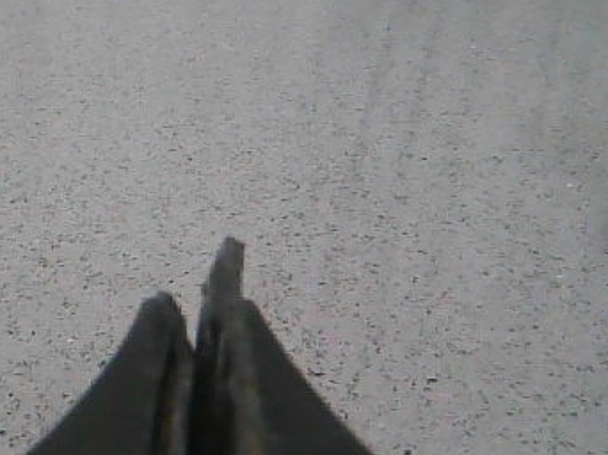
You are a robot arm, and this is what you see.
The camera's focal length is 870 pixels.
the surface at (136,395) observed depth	9 centimetres.
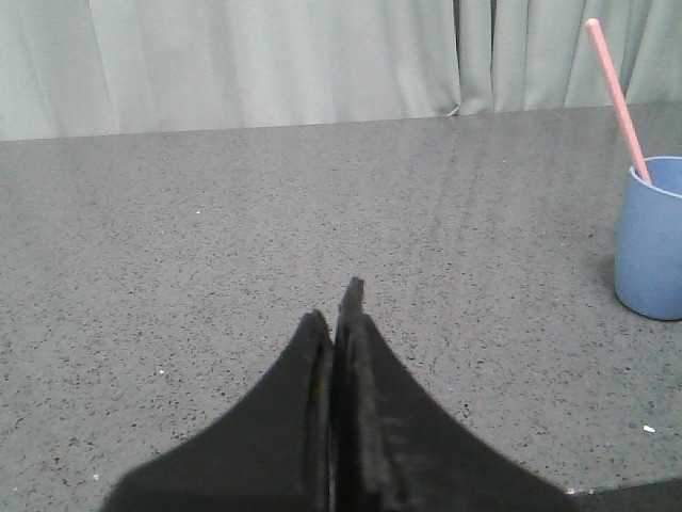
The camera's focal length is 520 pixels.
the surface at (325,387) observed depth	9 centimetres.
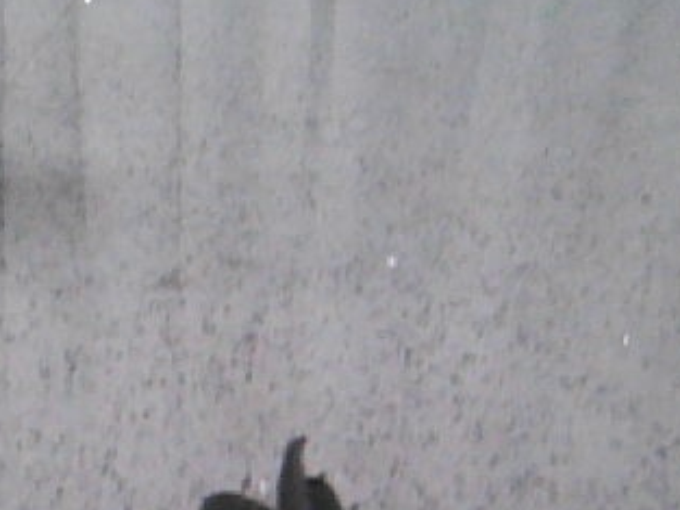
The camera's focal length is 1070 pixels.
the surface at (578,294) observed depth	31 centimetres.
